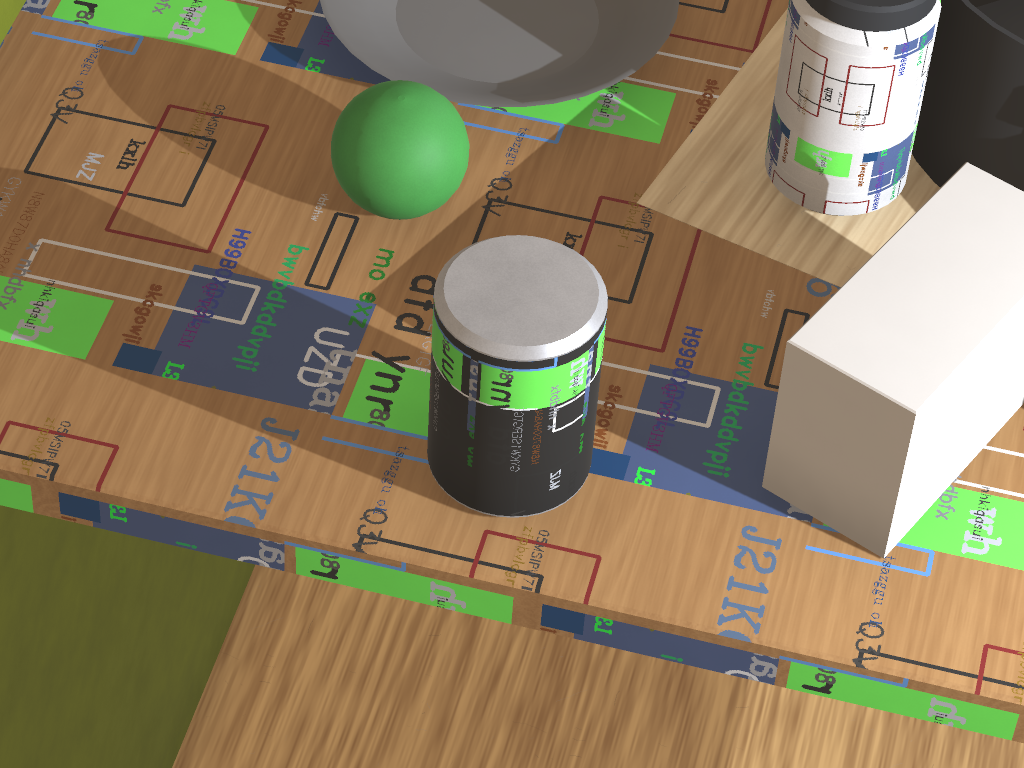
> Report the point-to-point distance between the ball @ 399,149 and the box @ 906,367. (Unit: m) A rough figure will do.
0.3
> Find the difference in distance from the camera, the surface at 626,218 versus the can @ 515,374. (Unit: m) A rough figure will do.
0.2
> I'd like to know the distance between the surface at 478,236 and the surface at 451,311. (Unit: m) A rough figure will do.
0.2
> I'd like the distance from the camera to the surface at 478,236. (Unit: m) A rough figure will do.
1.4
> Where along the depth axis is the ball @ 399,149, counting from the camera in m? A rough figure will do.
1.4
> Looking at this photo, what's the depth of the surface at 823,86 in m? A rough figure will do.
1.4
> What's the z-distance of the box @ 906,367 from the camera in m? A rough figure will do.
1.2
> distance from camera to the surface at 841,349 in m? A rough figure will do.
1.2
